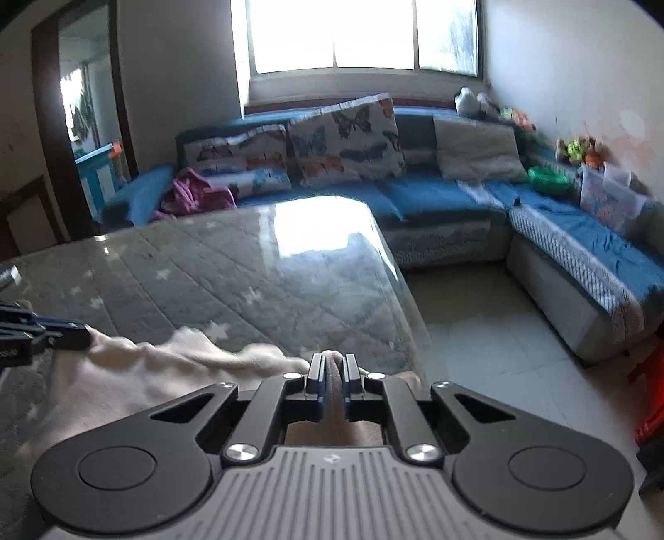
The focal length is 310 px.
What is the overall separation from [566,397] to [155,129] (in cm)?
258.5

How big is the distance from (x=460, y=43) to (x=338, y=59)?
3.763 feet

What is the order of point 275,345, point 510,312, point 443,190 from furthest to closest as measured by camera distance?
point 443,190, point 510,312, point 275,345

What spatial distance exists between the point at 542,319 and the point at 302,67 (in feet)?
8.118

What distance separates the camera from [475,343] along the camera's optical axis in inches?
43.65

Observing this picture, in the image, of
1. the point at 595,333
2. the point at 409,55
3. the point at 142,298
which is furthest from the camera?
the point at 409,55

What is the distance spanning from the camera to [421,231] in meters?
1.318

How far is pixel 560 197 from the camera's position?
1.334 meters

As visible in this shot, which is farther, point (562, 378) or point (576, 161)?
point (576, 161)

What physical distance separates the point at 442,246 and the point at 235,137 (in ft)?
4.171

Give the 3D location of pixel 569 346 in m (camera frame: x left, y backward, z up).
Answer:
(-0.977, -0.993, -0.244)

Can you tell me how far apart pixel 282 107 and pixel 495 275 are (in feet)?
5.551

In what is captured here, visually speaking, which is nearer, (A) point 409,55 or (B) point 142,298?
(B) point 142,298

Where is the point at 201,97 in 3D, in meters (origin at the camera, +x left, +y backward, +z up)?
(0.823, -1.516, 1.181)

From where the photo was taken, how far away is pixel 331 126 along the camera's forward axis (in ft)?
5.006

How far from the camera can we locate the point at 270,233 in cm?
40.1

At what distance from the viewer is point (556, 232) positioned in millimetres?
1036

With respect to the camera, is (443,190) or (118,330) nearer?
(118,330)

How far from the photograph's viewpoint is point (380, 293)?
293 mm

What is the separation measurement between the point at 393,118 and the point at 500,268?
1022 mm

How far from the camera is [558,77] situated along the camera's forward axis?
1.257 m

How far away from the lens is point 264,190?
144.8 cm

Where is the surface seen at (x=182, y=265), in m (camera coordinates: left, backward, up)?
(0.189, -0.350, 0.028)
